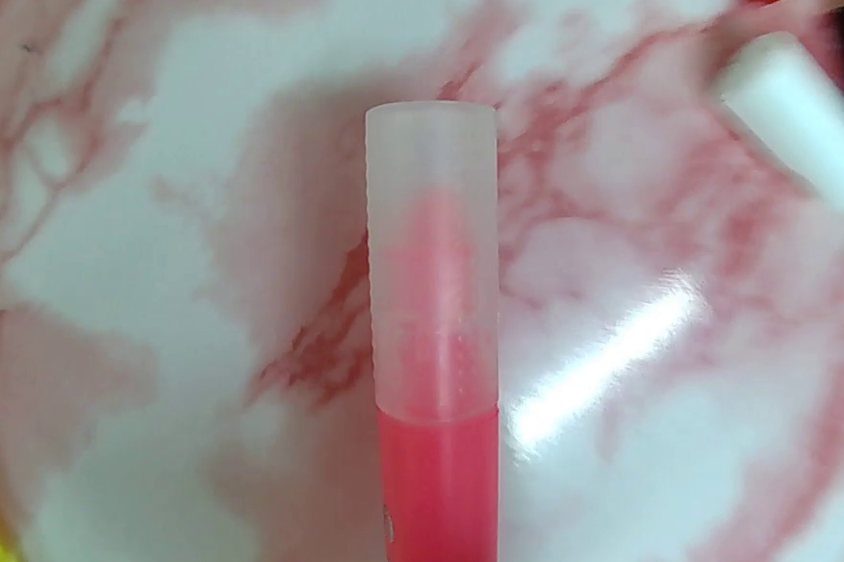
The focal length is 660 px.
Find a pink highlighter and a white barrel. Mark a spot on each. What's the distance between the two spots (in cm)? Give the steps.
Pink highlighter: pixel (433, 240), depth ≈ 7.3 cm
White barrel: pixel (775, 89), depth ≈ 8.8 cm
Difference across the image ≈ 5.9 cm
Depth difference = 8.8 - 7.3 = 1.5 cm
Straight-line distance = sqrt(difference across the image^2 + depth difference^2) = sqrt(5.9^2 + 1.5^2) = 6.1 cm
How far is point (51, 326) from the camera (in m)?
0.09
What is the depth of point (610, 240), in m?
0.10
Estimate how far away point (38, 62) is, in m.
0.08
